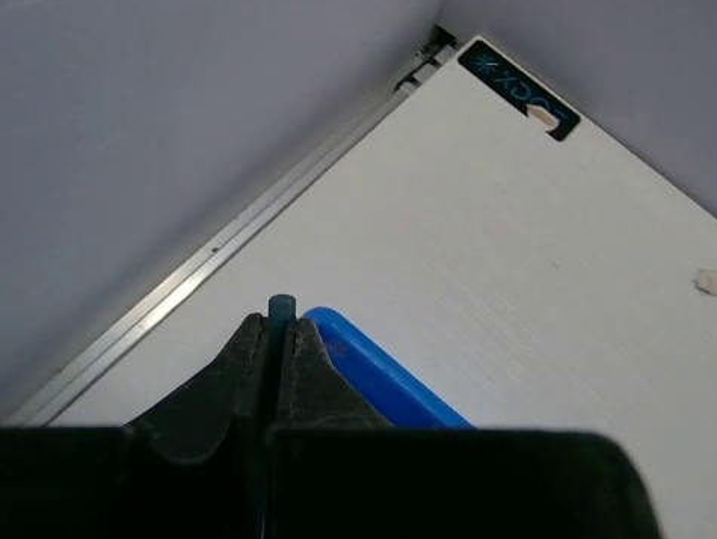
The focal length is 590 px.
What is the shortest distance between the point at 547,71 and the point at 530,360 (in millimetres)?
242

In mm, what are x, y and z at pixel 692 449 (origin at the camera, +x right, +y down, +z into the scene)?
(224, 121, 421)

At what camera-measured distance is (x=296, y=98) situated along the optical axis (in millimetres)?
406

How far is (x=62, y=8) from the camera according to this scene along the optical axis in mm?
193

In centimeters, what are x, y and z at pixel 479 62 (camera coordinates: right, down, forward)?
(10.0, -17.3, 50.5)

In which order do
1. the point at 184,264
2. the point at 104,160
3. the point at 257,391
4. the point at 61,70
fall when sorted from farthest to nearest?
the point at 184,264
the point at 104,160
the point at 61,70
the point at 257,391

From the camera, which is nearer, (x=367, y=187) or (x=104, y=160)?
(x=104, y=160)

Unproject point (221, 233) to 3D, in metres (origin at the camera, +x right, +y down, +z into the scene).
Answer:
(-0.103, -0.027, 0.435)

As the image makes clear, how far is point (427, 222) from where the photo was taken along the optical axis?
17.51 inches

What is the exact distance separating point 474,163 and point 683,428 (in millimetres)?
236

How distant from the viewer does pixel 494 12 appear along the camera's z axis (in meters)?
0.494

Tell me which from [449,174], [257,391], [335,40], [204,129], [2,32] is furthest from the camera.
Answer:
[449,174]

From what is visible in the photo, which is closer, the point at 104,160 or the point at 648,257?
the point at 104,160

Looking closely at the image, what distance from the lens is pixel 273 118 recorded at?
1.303ft

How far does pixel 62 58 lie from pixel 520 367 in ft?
1.105

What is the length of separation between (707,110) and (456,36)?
20.9 cm

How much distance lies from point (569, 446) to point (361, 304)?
37.8 centimetres

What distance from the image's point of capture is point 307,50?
368mm

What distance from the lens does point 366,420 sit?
83 millimetres

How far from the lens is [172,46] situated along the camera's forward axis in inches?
10.07

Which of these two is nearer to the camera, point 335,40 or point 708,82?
point 335,40

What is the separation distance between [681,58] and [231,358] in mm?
433

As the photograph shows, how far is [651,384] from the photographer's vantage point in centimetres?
43.2
